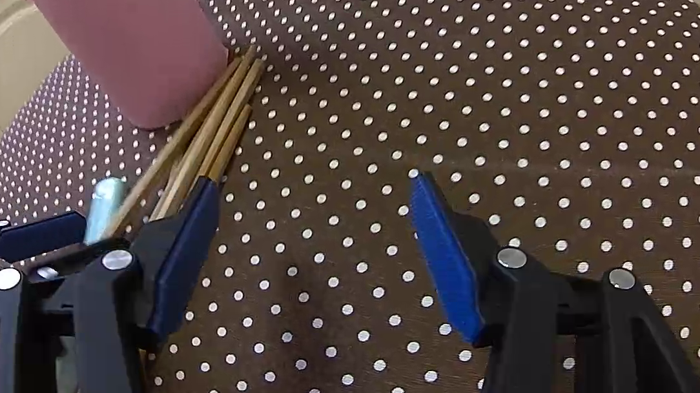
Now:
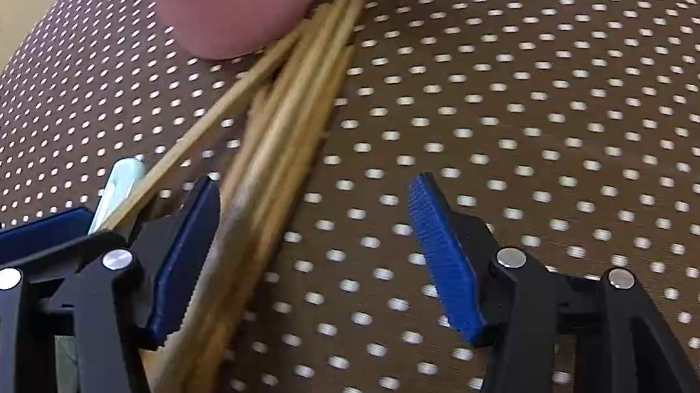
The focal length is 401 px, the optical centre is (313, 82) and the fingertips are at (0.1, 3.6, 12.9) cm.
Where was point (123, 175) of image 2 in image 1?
[101, 203]
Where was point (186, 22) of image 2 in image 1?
[124, 102]
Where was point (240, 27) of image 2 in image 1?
[163, 101]
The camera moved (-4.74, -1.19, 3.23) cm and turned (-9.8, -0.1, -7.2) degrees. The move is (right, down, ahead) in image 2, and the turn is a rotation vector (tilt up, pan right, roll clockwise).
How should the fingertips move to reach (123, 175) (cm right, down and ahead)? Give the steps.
Match in image 1: (101, 203)
Lens distortion: too large to triangulate
Estimated depth: about 14.9 cm
Right of the camera: about -7.9 cm
Down from the camera: about 3.8 cm
Offset = (right, down, depth) - fingertips = (-7.9, 3.8, 14.9) - (0.1, 3.6, 12.9) = (-8.0, 0.2, 2.0) cm
Between the fingers? no
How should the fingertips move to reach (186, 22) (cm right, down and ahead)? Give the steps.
Match in image 1: (124, 102)
Lens distortion: too large to triangulate
Estimated depth: about 17.9 cm
Right of the camera: about -5.9 cm
Down from the camera: about -2.8 cm
Offset = (right, down, depth) - fingertips = (-5.9, -2.8, 17.9) - (0.1, 3.6, 12.9) = (-6.0, -6.4, 5.0) cm
Between the fingers? no
